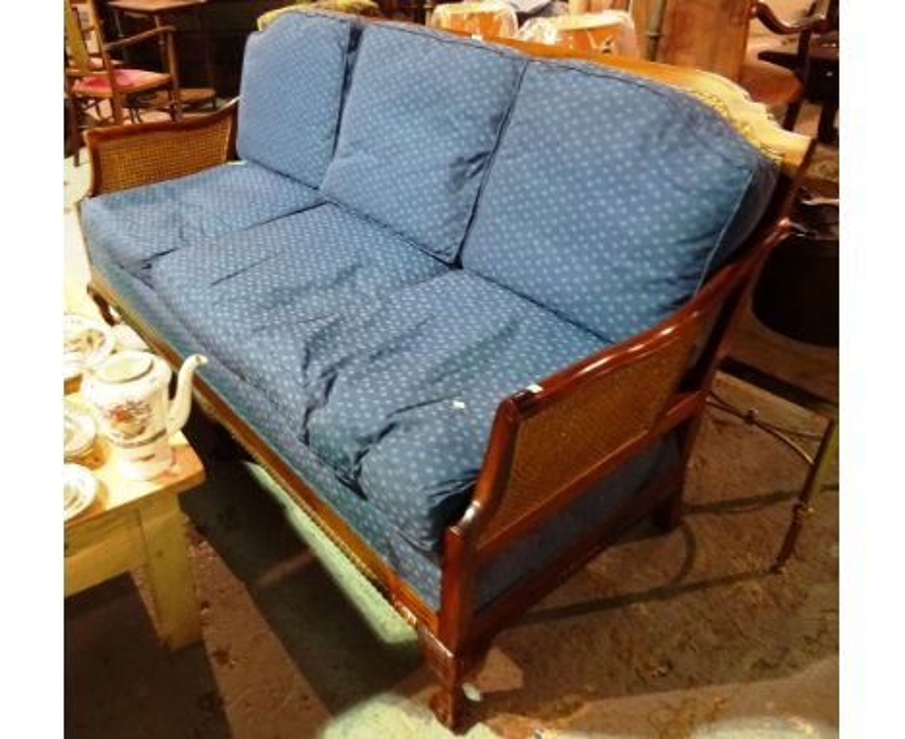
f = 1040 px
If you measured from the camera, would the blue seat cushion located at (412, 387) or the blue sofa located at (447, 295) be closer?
The blue seat cushion.
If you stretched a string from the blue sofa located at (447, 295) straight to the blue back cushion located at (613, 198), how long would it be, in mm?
Approx. 380 millimeters.
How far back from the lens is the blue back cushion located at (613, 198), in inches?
Approx. 71.3 inches.
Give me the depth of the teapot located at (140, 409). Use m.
Approx. 1.558 meters.
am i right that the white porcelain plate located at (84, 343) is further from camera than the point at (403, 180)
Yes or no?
No.
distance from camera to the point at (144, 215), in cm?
Approx. 235.8 centimeters.
